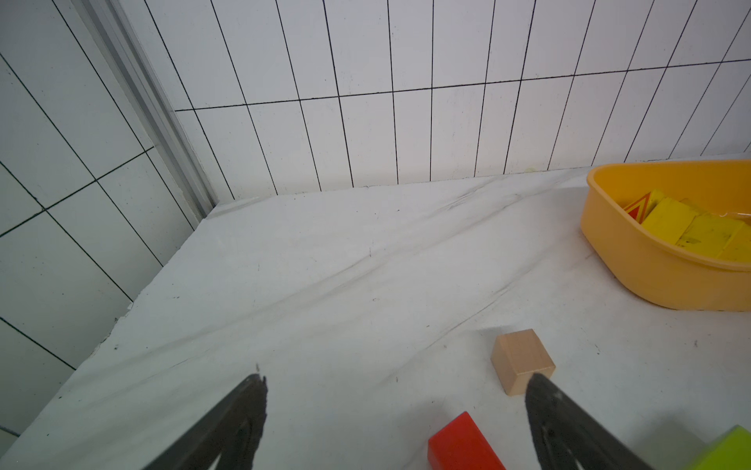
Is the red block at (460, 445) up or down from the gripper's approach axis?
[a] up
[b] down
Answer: b
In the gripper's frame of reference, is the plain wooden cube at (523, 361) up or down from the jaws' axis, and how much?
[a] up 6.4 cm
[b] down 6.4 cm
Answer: b
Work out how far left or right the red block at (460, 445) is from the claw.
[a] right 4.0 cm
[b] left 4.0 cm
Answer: a
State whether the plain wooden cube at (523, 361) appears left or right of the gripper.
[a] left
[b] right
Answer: b
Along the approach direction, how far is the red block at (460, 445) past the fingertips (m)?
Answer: 0.019 m
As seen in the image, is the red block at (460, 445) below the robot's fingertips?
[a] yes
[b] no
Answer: a
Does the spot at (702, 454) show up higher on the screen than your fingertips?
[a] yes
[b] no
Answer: b
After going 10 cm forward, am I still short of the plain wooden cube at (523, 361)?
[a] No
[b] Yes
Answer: a
